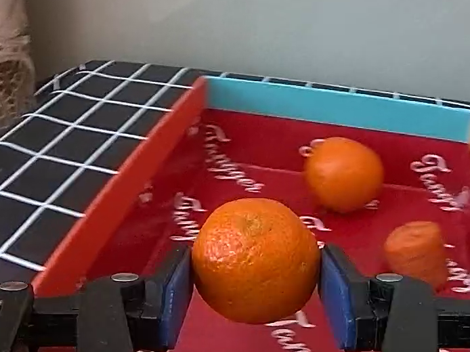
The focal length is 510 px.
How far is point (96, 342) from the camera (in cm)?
7.5
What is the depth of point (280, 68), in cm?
51.2
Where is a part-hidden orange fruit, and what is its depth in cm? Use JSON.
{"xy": [256, 257], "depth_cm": 12.5}
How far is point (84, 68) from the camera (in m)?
0.496
